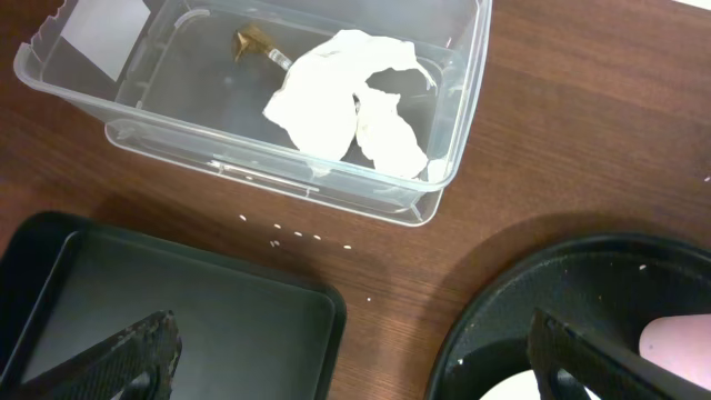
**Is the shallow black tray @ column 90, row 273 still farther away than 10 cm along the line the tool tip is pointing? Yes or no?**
Yes.

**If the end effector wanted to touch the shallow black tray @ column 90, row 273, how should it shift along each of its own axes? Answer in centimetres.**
You'd move 23.6 cm left, 12.5 cm down and 18.5 cm forward.

